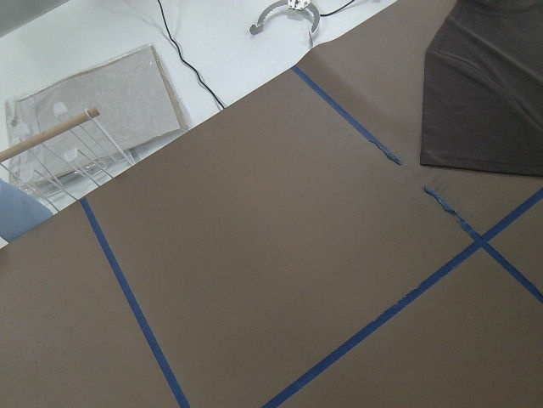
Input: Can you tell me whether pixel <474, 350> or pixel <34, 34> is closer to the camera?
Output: pixel <474, 350>
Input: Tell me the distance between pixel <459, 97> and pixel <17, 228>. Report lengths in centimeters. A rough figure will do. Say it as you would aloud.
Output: seventy centimetres
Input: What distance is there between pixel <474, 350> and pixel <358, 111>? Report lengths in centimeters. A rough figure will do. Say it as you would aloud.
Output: thirty-six centimetres
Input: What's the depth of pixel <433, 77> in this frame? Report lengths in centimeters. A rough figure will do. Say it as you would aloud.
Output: sixty-two centimetres
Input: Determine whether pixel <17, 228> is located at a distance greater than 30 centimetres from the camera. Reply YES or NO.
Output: YES
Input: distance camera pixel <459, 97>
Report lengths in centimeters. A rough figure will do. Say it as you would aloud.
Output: fifty-nine centimetres
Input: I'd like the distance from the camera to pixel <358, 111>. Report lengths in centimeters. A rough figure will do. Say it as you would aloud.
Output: sixty-one centimetres
